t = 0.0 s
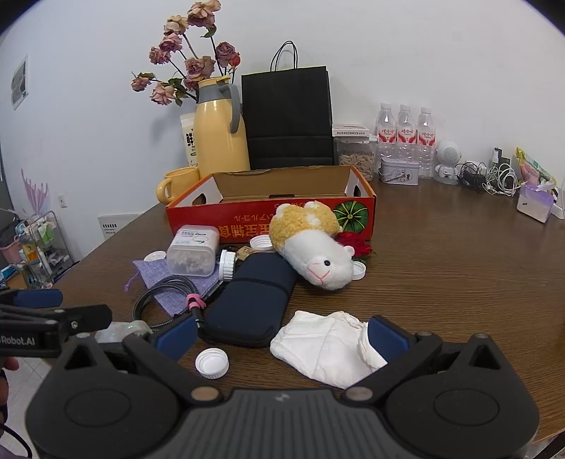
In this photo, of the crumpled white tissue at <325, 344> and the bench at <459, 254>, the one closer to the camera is the crumpled white tissue.
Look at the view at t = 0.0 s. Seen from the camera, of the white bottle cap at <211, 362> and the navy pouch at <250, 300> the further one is the navy pouch.
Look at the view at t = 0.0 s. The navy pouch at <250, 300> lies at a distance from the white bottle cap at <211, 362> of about 73 millimetres.
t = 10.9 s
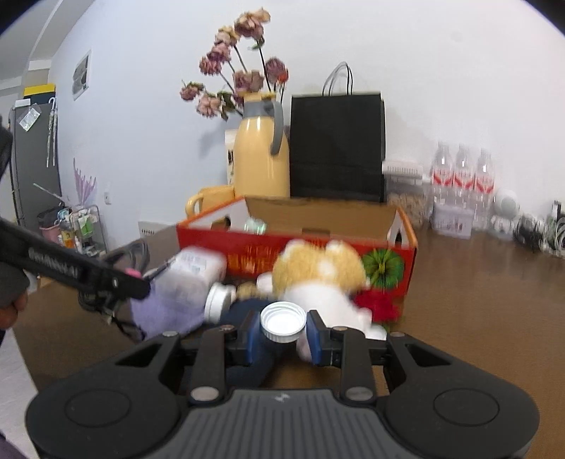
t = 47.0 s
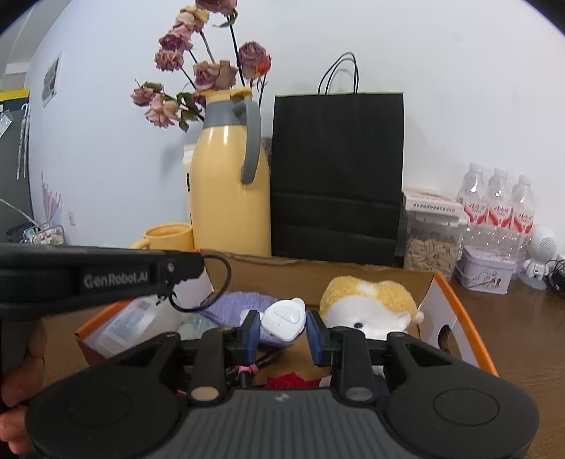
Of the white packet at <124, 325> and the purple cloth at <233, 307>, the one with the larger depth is the purple cloth.
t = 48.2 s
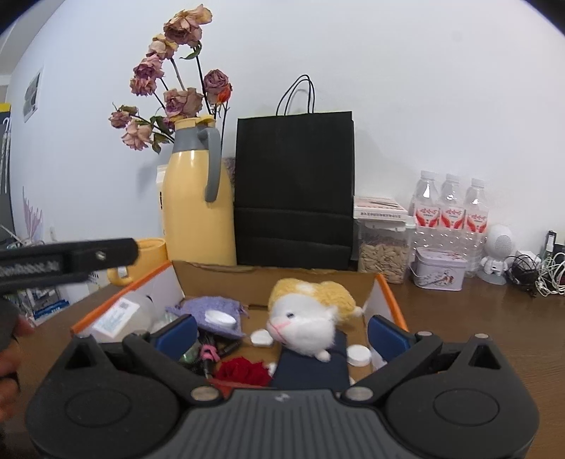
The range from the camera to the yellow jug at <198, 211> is 432 millimetres.
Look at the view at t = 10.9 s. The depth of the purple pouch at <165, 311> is 268 millimetres.
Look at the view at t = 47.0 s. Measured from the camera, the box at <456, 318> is 209 millimetres away.
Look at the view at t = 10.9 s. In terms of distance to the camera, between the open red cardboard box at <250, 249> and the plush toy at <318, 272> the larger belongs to the open red cardboard box.
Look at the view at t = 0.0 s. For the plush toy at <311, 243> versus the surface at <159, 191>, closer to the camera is the plush toy at <311, 243>.
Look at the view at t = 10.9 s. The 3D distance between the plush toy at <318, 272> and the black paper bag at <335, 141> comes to 508 millimetres.
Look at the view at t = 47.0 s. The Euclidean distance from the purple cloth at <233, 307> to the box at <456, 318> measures 257 millimetres.
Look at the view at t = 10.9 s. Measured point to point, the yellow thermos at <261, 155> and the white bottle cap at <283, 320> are 500 millimetres apart.
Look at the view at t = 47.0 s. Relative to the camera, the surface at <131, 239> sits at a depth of 934 millimetres.
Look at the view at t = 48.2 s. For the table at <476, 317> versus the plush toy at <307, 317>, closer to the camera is the plush toy.
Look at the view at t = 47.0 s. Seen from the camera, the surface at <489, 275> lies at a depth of 360 millimetres.
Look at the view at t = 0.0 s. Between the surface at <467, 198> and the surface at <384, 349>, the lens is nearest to the surface at <384, 349>.
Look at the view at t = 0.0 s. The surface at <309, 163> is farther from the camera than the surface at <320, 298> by 415 millimetres.
